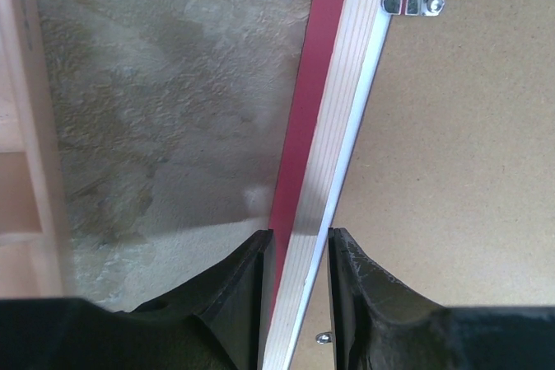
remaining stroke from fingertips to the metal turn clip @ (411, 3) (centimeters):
5.9
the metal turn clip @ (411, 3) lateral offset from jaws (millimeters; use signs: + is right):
43
